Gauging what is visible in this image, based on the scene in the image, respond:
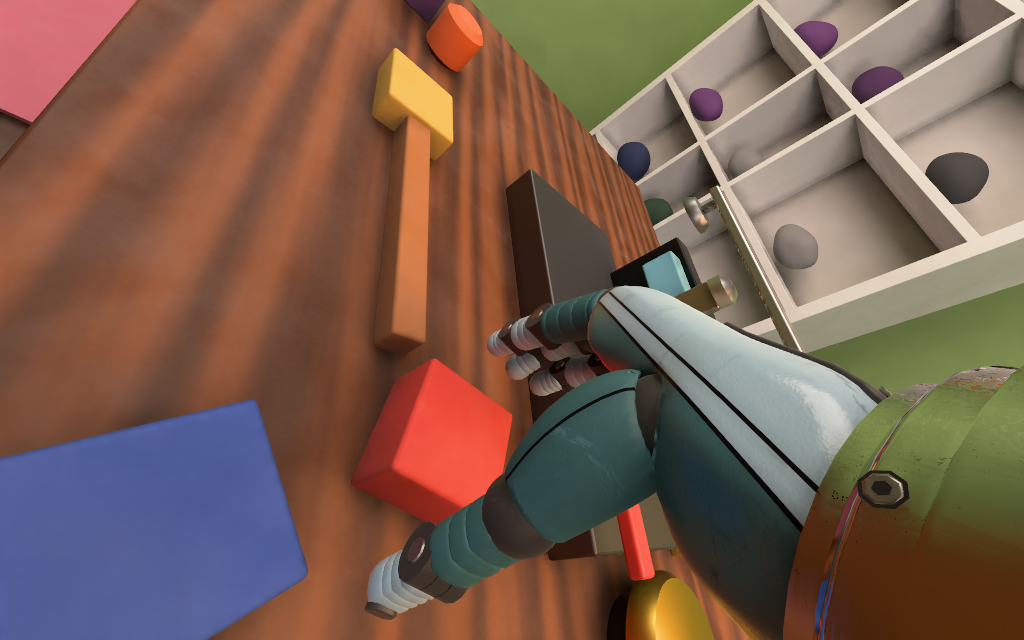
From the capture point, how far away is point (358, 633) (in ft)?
0.444

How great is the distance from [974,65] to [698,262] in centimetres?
89.7

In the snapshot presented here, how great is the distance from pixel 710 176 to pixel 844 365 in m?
0.910

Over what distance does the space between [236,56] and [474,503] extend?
0.235 m

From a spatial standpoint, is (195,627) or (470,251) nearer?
(195,627)

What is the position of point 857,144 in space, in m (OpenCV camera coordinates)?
(1.142, -0.580, 1.350)

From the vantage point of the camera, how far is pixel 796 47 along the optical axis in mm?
1457

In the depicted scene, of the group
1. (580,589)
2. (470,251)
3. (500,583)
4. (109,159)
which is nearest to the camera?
(109,159)

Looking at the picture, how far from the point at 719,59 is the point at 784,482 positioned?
228.5 centimetres

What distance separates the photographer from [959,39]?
131.6 centimetres

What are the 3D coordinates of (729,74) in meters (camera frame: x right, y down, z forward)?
(0.994, -1.122, 1.866)

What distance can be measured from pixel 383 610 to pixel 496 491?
0.048 m

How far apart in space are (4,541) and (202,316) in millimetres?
79

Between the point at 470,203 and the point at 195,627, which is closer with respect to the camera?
the point at 195,627

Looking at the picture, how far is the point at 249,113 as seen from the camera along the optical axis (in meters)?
0.190

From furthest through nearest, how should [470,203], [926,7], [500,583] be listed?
[926,7] > [470,203] > [500,583]

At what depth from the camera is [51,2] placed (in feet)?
2.738

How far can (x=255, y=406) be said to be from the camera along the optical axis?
114 millimetres

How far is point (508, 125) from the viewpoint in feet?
1.385

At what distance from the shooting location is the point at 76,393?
11.0 centimetres

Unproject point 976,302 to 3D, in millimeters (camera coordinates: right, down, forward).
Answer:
(1549, -58, 1362)

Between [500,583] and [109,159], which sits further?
[500,583]

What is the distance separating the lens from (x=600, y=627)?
0.219 metres
